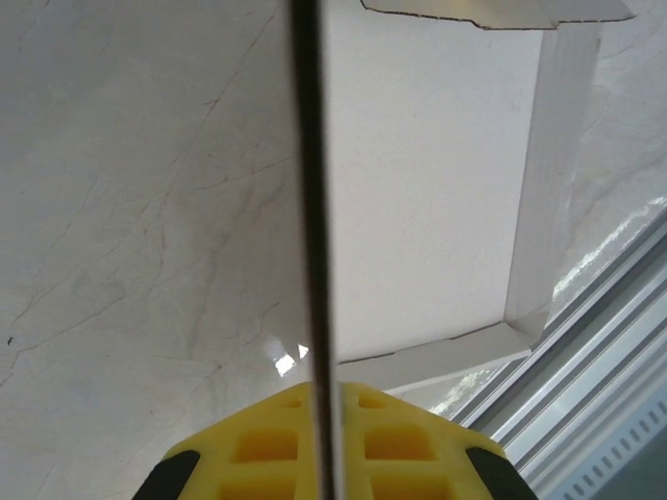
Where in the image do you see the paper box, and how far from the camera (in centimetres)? (426,207), 23.5 centimetres
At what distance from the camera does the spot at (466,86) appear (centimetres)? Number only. 22.3
